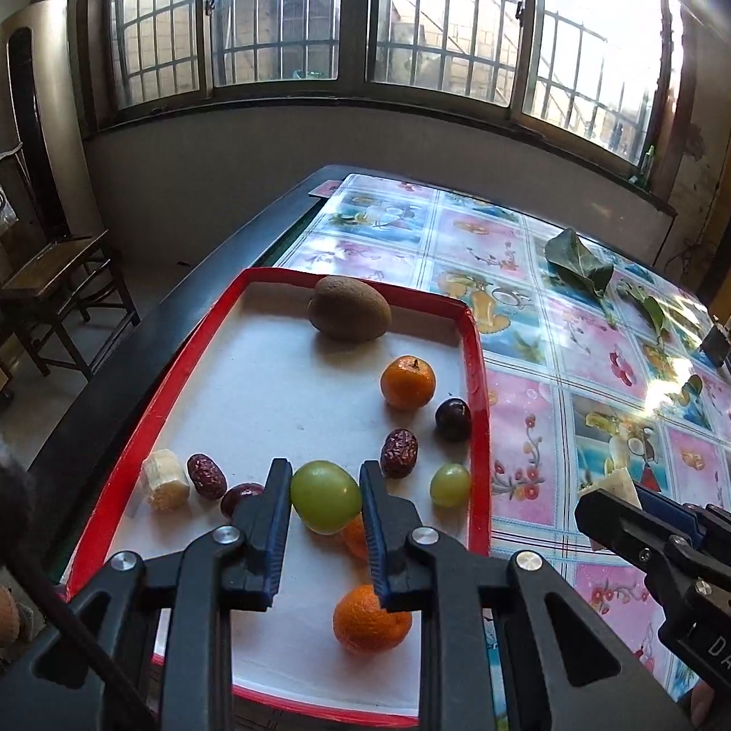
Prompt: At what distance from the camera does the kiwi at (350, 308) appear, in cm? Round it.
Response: ~25 cm

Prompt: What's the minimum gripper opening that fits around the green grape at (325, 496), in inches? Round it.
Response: ~1 in

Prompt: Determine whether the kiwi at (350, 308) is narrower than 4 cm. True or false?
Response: false

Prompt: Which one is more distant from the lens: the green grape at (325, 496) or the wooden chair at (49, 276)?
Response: the wooden chair

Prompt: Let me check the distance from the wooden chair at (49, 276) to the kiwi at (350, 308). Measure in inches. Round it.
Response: ~46 in

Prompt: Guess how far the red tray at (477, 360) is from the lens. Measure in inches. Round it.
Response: ~9 in

